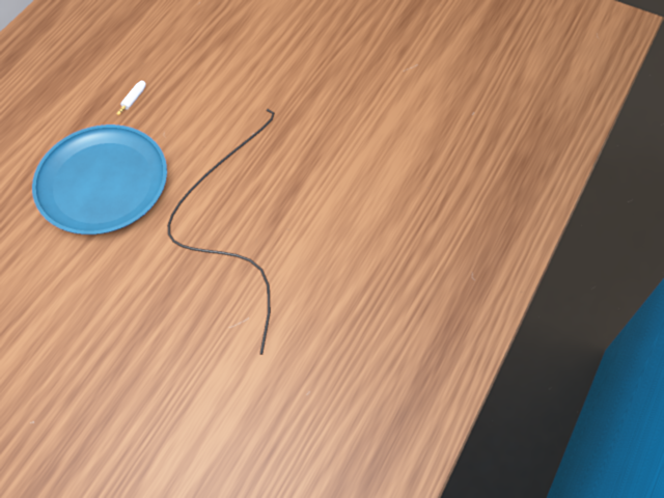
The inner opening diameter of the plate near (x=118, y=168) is 13.5cm.
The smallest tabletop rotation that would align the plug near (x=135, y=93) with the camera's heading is 27 deg.
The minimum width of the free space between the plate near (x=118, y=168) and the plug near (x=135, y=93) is 2.0cm.
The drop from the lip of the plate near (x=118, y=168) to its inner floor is 0.9cm.
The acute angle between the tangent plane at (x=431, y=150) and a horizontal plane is 0 deg.
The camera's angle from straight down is 30 deg.
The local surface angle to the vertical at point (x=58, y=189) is 90 deg.
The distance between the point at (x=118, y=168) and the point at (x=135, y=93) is 10.1cm.
